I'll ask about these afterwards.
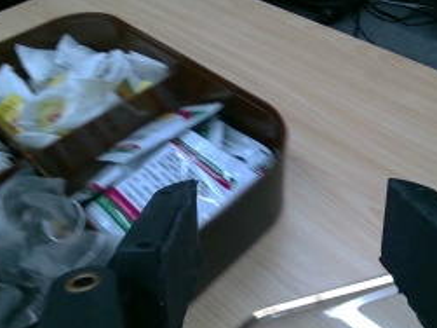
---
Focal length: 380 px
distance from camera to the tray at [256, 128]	10.3 in.
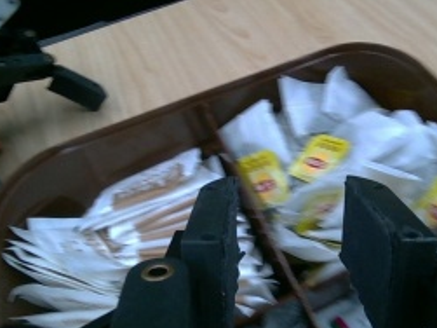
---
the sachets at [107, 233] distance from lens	8.3 in.
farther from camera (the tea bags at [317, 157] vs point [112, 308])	The tea bags at [317, 157].
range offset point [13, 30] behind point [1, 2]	2.4 in.
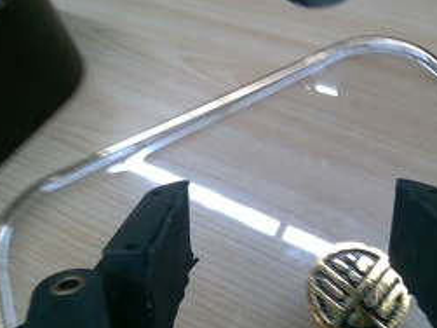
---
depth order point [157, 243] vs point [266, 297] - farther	Point [266, 297].
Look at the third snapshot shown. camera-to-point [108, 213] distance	7.4 in.
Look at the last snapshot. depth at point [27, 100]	8.5 in.
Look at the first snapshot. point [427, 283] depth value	2.9 in.
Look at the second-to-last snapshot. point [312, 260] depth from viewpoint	7.0 in.
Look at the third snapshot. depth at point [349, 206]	6.7 in.
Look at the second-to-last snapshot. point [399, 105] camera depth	9.2 in.
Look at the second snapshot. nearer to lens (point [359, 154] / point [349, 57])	Point [359, 154].
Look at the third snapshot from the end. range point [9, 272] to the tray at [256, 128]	6.5 in.
